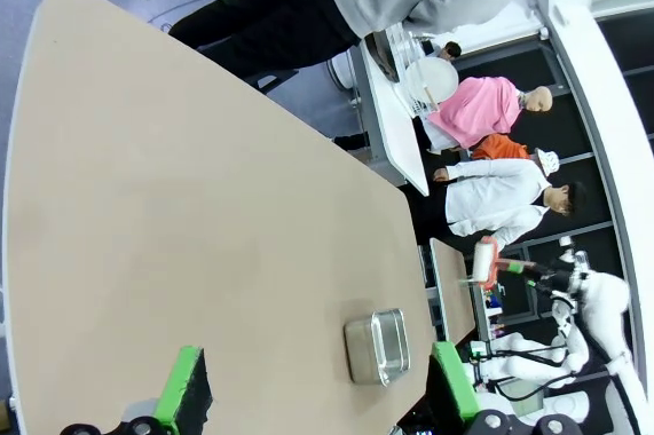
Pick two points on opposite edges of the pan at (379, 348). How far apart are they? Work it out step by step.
Actual span: about 11.6 cm
Edges: (372, 314), (382, 384)
Span in pixels = sqrt((382 - 372)^2 + (384 - 314)^2) = 71 px
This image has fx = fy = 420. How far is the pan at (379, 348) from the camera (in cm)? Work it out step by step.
Distance = focal length * actual span / span in pixels = 420 * 11.6 / 71 = 68.6 cm
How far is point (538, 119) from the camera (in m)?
4.017
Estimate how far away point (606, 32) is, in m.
3.455
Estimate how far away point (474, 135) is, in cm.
257.8
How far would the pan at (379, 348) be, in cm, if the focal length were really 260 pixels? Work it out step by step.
Distance = focal length * actual span / span in pixels = 260 * 11.6 / 71 = 42.5 cm
